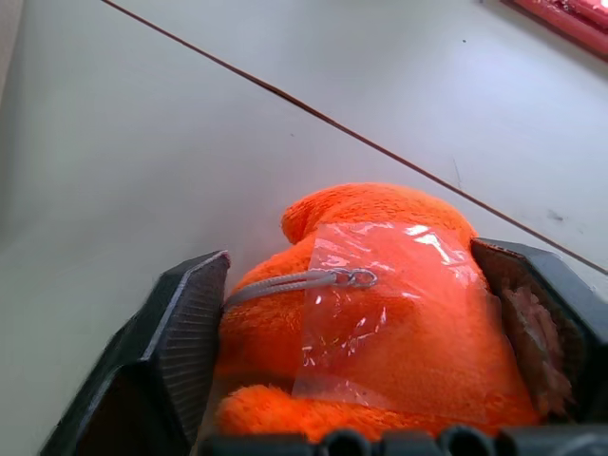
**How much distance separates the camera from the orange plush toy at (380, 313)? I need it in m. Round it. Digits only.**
0.08

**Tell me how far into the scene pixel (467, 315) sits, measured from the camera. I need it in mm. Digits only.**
76

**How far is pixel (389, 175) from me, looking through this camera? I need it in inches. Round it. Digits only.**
6

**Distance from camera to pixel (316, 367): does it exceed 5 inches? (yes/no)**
No.

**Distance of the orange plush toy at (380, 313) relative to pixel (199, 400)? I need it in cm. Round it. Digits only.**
4

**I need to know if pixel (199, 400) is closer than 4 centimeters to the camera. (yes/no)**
No.

